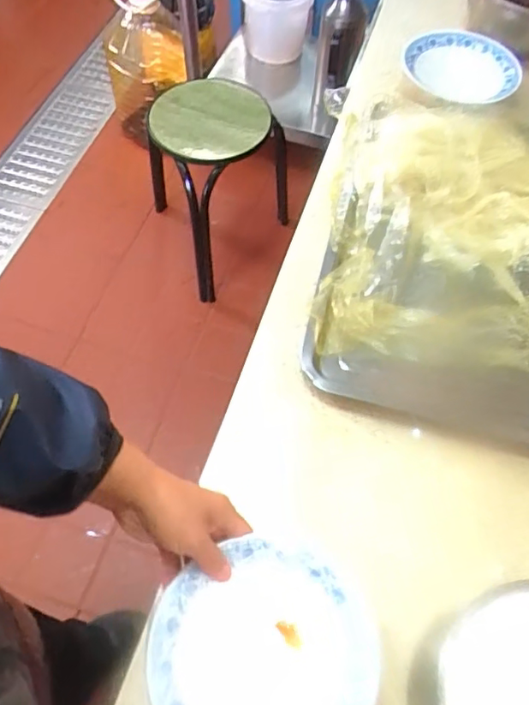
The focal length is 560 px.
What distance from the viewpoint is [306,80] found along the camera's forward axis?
1756mm

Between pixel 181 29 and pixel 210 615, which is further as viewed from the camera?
pixel 181 29

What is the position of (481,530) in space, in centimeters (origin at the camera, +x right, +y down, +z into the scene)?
(20.1, 16.5, 51.3)

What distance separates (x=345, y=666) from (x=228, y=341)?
1.202 metres

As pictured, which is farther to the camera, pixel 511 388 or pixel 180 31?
pixel 180 31

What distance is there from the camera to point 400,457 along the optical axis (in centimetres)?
54.7

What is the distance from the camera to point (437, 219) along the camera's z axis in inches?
26.24

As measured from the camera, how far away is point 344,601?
1.442 ft

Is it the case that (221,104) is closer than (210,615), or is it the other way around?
(210,615)

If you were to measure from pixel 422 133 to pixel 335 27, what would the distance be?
0.959m

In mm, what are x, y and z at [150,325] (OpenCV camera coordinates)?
(-357, -85, 1739)

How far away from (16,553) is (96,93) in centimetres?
160.9

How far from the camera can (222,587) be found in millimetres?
441

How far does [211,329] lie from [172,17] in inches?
36.16

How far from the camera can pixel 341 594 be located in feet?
1.447

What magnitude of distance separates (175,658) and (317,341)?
1.048 ft

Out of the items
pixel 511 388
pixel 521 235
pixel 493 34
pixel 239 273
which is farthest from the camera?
pixel 239 273

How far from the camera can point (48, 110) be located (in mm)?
2039

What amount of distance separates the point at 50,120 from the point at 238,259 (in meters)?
1.007

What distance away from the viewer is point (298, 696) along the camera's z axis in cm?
40.4

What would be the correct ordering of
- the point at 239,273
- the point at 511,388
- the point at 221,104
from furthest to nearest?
the point at 239,273
the point at 221,104
the point at 511,388

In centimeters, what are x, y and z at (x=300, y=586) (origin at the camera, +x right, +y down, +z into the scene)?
(2.8, 18.6, 44.2)

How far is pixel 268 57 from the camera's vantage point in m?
1.806
